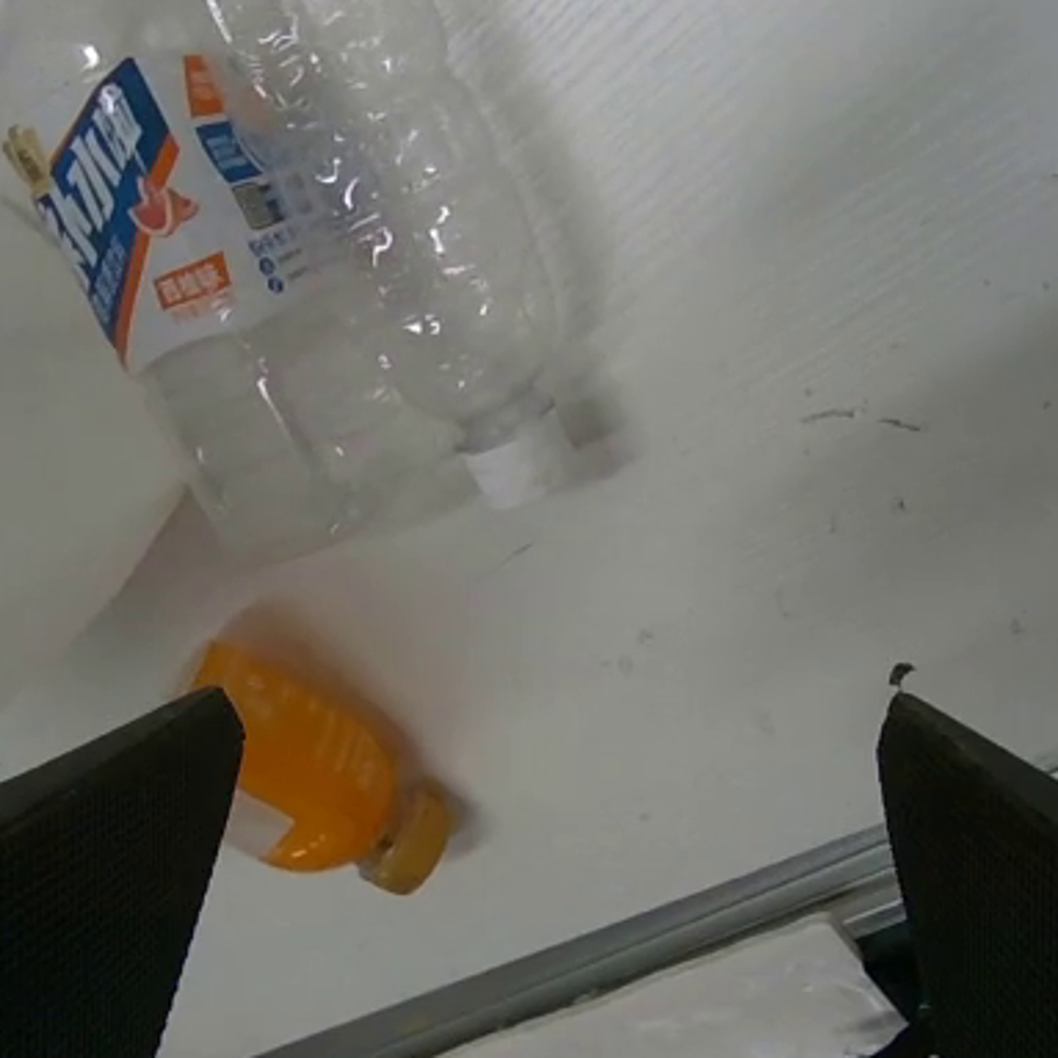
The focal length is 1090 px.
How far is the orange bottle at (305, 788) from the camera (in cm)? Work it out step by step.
Real size ≈ 6.2 cm
Endpoints: (268, 860), (349, 706)
Size in the image = √((349 - 268)² + (860 - 706)²) = 174 px
Depth = focal length · real size / size in the image = 1090 · 6.2 / 174 = 38.8 cm
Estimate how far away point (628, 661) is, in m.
0.390
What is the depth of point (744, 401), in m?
0.334
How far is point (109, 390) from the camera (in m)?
0.363
